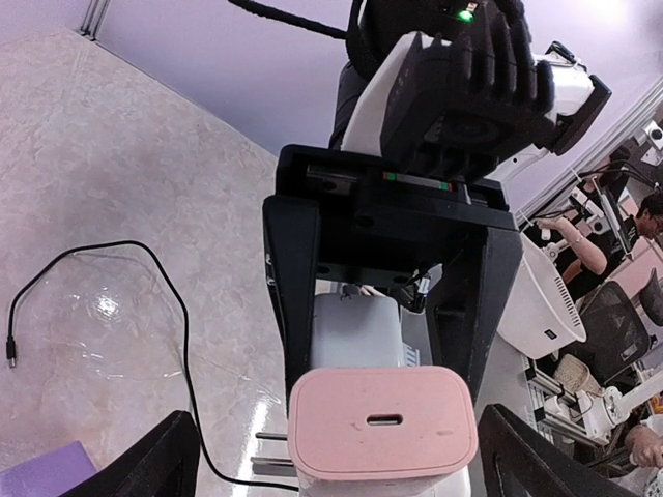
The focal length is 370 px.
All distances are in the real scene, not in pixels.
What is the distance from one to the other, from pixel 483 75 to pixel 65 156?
1.567ft

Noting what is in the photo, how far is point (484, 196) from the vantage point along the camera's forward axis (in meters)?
0.151

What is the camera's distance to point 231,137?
616mm

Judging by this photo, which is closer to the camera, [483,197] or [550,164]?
[483,197]

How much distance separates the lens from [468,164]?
0.099 metres

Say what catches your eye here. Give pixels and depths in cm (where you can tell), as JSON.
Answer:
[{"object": "white socket", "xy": [355, 331], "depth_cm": 15.1}, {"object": "thin black cable", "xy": [185, 362]}, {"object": "table", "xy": [104, 155], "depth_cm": 40.5}]

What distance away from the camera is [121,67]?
536 millimetres

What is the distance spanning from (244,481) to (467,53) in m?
0.352

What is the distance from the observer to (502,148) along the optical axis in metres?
0.086

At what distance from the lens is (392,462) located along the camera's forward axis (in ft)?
0.226

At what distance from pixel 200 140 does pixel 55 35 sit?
1.296 feet

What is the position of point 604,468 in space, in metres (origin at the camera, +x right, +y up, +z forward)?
(2.144, -1.729, 1.951)

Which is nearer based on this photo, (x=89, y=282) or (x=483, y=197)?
(x=483, y=197)

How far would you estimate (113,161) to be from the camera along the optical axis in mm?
413

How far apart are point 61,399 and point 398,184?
0.994 feet

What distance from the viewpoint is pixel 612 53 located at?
49.3 cm

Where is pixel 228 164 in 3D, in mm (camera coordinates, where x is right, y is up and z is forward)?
(-168, 137, 564)

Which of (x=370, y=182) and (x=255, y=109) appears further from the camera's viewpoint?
(x=255, y=109)
